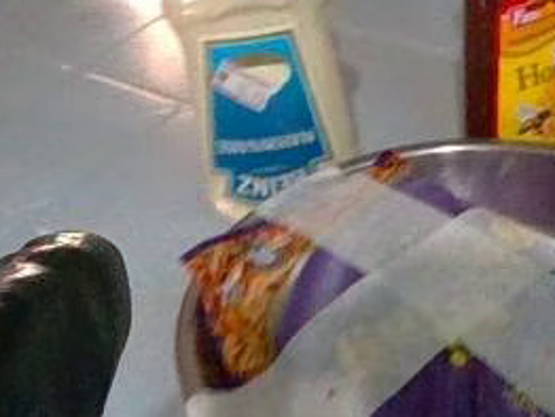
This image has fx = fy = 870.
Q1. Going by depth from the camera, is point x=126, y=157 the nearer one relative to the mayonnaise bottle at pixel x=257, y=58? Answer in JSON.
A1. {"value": false}

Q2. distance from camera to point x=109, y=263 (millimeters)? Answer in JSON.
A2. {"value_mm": 99}

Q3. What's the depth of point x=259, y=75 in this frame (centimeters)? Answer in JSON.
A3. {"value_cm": 31.2}

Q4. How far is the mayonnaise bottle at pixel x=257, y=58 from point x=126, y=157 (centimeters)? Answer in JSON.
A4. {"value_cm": 14.3}

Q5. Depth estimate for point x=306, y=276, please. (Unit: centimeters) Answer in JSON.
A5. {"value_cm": 26.0}

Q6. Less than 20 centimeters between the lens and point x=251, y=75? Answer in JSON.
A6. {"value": false}

